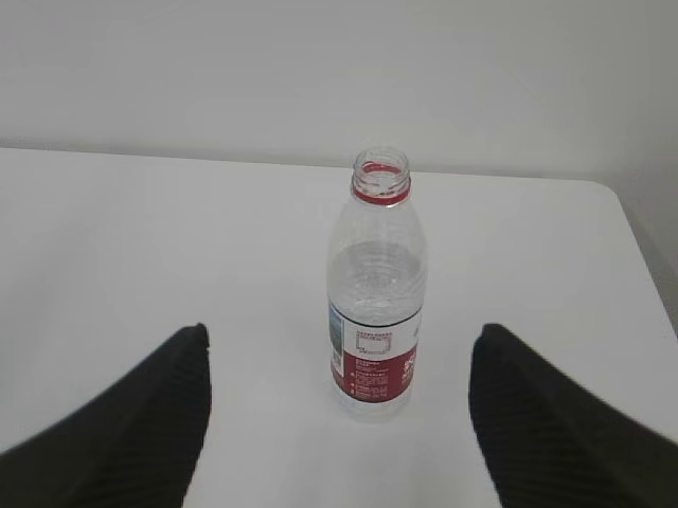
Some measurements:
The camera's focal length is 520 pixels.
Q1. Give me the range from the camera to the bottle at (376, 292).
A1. 301 mm

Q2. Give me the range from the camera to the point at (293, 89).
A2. 587 mm

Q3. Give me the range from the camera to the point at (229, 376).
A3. 426 mm

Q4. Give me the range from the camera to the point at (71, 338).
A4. 456 mm

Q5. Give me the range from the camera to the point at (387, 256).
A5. 294 mm

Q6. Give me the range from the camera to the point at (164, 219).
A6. 567 mm

